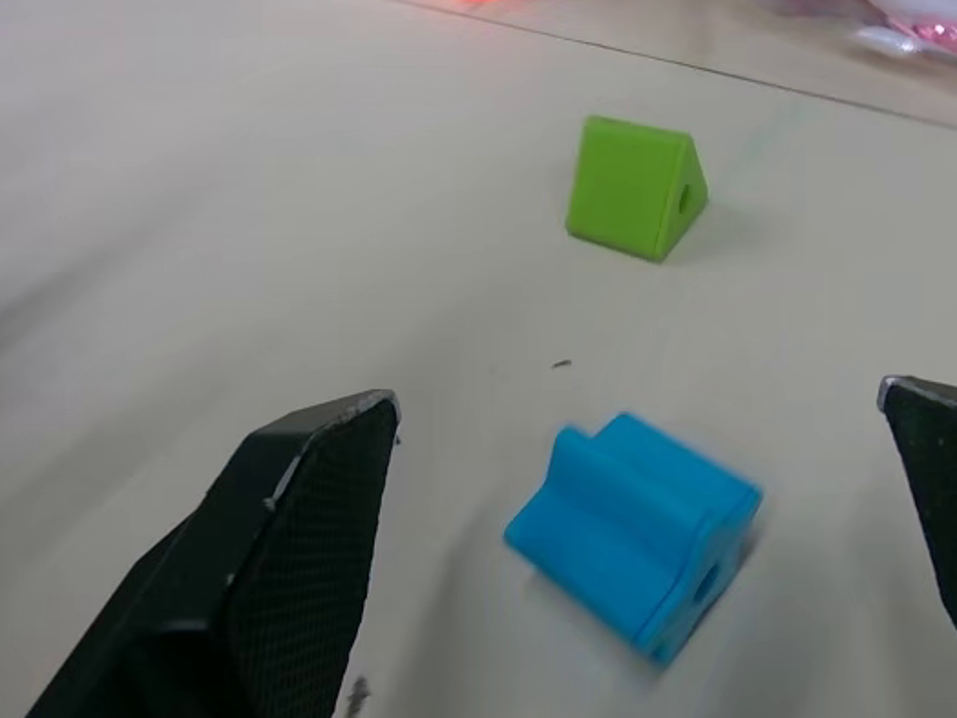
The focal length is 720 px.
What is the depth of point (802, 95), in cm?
25.4
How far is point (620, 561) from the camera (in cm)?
11.0
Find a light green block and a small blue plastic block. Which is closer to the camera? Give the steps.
Light green block: pixel (638, 194), depth ≈ 18.4 cm
Small blue plastic block: pixel (634, 525), depth ≈ 11.0 cm
Compare the depths: 11.0 < 18.4
Closer: small blue plastic block
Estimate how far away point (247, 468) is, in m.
0.070
